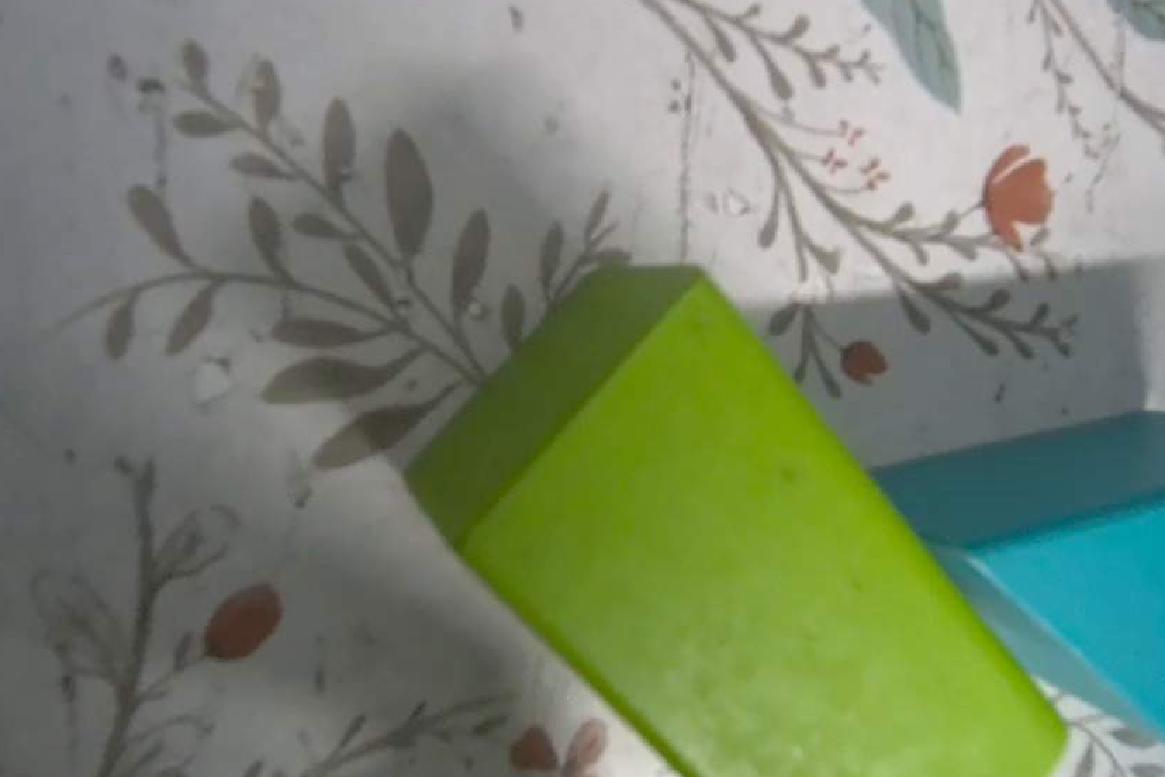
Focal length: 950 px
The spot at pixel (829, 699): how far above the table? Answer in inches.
about 1.1 inches
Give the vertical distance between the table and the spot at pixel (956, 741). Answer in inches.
about 1.1 inches
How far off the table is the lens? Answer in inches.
about 3.8 inches
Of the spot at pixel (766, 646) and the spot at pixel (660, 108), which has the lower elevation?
the spot at pixel (660, 108)
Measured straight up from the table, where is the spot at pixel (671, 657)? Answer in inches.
about 1.1 inches
